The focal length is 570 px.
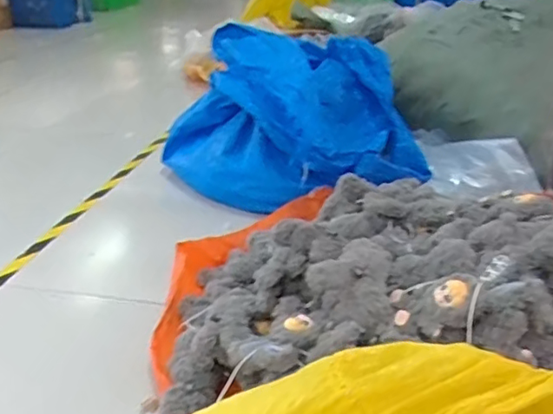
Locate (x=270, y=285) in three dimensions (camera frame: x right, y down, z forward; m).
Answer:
(-0.011, 0.148, 1.068)

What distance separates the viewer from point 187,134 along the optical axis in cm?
190.4

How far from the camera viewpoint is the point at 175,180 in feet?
6.27

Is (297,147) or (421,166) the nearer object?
(297,147)

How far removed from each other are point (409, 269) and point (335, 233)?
0.619ft

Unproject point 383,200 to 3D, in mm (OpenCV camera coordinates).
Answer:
(213, -12, 1134)

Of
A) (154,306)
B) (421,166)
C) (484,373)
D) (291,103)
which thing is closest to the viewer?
(484,373)

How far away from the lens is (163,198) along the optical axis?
6.113ft

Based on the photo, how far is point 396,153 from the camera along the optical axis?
5.686 feet

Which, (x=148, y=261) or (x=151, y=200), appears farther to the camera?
(x=151, y=200)

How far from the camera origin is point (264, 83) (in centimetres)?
162.1

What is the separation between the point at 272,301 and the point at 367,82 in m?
0.95

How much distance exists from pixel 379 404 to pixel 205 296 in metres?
0.88

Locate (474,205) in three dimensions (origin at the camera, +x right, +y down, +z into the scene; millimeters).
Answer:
(376, -3, 1080)

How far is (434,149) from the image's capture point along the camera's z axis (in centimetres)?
188.0

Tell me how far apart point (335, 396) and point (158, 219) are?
1.46m

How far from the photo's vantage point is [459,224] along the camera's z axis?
41.23 inches

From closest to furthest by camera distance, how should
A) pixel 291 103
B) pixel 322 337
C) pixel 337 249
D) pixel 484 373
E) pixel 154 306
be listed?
pixel 484 373 → pixel 322 337 → pixel 337 249 → pixel 154 306 → pixel 291 103

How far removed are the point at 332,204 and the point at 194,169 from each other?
0.72 meters

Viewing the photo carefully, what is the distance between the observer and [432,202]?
1137mm

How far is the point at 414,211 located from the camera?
1.13 metres

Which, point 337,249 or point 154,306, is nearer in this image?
point 337,249

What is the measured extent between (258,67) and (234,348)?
3.082ft
